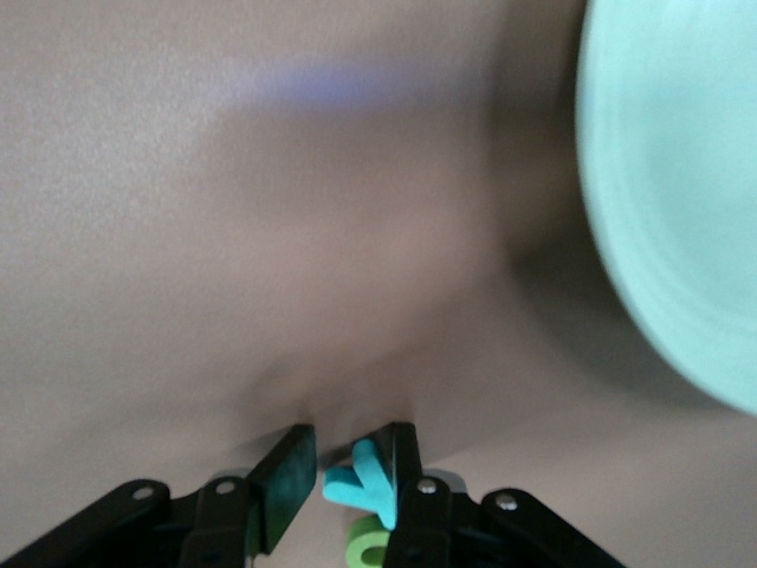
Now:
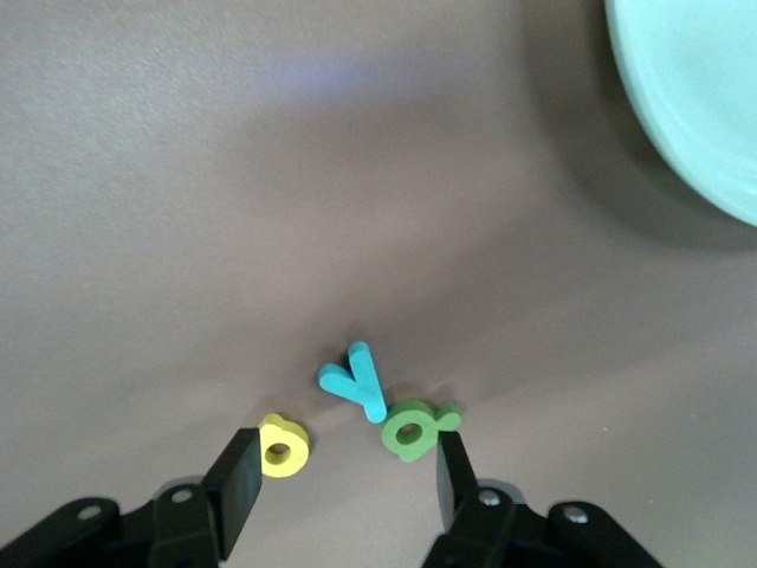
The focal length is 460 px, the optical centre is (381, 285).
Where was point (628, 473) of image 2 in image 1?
out of view
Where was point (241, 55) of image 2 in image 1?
[173, 227]
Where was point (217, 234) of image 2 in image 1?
[155, 405]
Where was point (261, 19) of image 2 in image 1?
[194, 191]
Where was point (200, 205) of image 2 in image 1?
[136, 376]
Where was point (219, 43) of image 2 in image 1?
[148, 216]
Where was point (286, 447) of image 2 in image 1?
out of view
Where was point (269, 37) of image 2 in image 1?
[203, 208]
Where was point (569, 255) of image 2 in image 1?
[554, 418]
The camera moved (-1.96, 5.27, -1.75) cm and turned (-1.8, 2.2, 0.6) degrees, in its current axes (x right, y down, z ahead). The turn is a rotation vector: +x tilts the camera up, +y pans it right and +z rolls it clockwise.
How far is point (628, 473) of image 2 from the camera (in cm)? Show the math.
Match in image 1: out of view, so can't triangulate
Estimated depth ~ 22.7 cm
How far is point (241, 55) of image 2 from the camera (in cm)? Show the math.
Match in image 1: (173, 227)
Lens distortion: small
With the camera's turn undone = (173, 227) rotated by (1.8, -2.2, -0.6) degrees = (150, 213)
Disparity in y = 213 - 55 = 158 px
Pixels from centre = 213 - 285 = -72 px
Depth = (focal length * move down - pixels from centre * move ahead) / disparity = (460 * 5.27 - (-72) * (-1.75)) / 158 = (2424.2 - 126) / 158 = 2298.2 / 158 = 14.5 cm
